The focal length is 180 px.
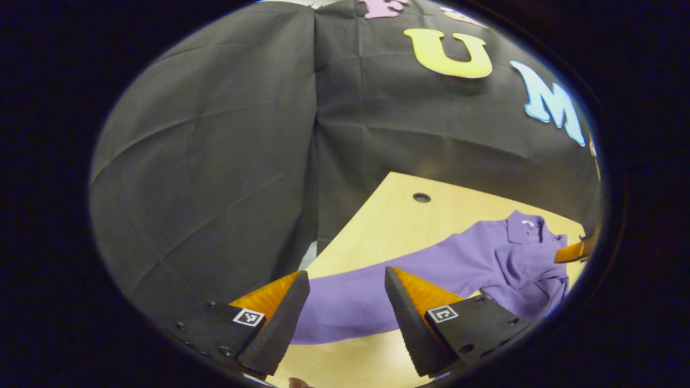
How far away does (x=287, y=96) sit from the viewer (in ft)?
2.035

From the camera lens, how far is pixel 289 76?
58.0 centimetres

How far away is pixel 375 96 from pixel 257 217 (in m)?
0.775

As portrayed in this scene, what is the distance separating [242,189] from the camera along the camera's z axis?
0.574 meters

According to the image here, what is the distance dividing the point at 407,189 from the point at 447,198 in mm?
142

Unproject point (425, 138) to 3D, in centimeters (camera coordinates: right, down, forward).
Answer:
(31.6, -26.7, 58.5)

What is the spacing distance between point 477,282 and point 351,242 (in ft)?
0.931

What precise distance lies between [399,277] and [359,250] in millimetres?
213

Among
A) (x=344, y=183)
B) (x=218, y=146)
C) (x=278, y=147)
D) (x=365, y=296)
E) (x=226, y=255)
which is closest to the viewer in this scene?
(x=365, y=296)

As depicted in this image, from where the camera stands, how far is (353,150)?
79.8 cm

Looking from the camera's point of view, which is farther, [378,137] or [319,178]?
[319,178]

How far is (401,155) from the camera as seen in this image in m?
0.677

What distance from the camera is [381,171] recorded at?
2.505ft

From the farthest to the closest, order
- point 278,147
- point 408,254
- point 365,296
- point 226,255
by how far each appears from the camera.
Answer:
1. point 278,147
2. point 226,255
3. point 408,254
4. point 365,296

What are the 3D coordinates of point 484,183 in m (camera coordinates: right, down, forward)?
(0.539, -0.067, 0.502)

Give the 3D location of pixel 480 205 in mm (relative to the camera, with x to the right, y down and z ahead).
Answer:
(456, 25, 449)

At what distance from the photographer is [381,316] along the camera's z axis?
0.188 m

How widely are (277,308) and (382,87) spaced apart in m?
0.822

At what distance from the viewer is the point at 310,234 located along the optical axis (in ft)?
3.330

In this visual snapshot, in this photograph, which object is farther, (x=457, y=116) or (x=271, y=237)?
(x=271, y=237)

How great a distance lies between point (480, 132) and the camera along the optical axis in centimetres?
43.6

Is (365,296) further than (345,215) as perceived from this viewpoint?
No

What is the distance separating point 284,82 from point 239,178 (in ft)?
1.723
